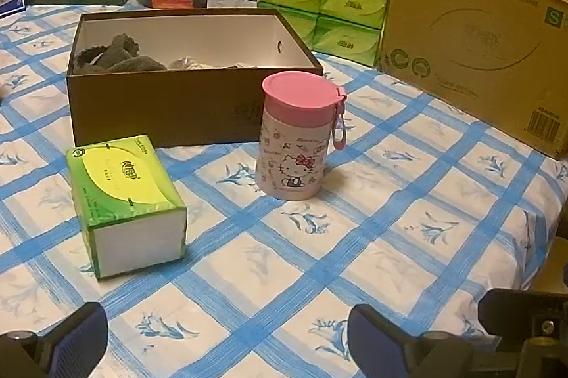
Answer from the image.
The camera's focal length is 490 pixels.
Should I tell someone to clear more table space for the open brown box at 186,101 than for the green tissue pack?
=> Yes.
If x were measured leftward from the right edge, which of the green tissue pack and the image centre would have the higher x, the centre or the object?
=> The object.
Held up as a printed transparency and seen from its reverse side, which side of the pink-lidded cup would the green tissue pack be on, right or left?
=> Right.
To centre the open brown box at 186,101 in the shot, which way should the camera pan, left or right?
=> Left.
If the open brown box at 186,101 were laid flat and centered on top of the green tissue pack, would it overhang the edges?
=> Yes.
